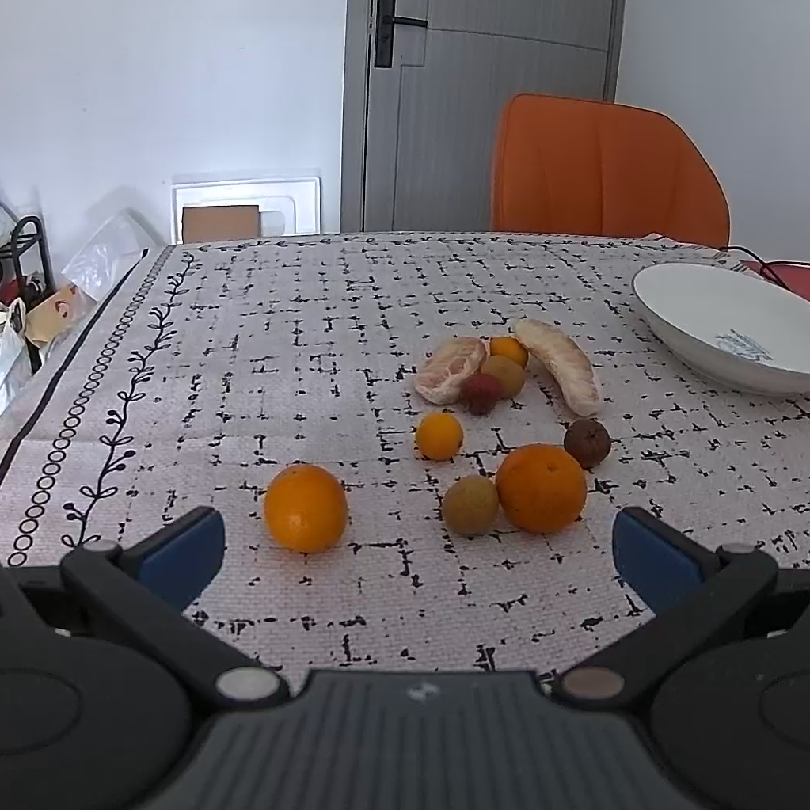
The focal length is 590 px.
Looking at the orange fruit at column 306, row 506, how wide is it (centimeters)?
3.6

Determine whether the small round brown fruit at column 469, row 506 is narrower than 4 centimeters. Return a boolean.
True

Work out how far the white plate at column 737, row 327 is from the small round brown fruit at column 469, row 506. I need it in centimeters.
35.3

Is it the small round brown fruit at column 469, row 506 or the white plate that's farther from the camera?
white plate

